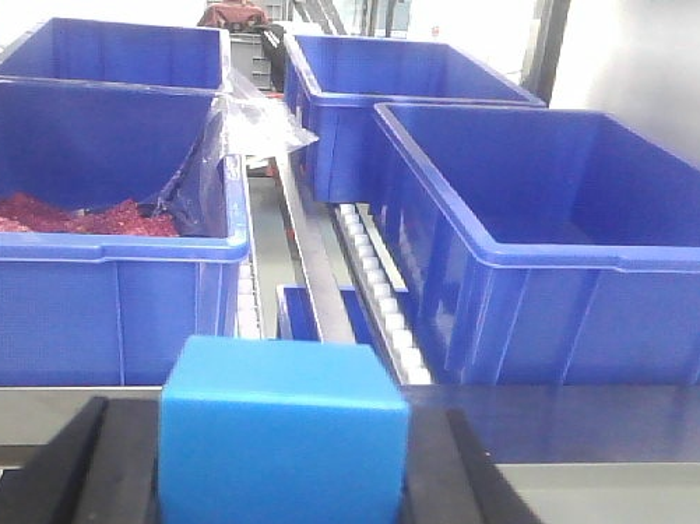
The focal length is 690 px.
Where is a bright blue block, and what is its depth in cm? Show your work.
Pixel: (284, 482)
Endpoints: (158, 477), (401, 488)
Span in pixels = sqrt((401 - 158)^2 + (488 - 477)^2) = 243 px
Real span: about 3.3 cm
Depth = focal length * real span / span in pixels = 690 * 3.3 / 243 = 9.4 cm
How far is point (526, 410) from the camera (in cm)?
60.4
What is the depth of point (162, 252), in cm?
54.6
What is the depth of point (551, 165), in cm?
102.2
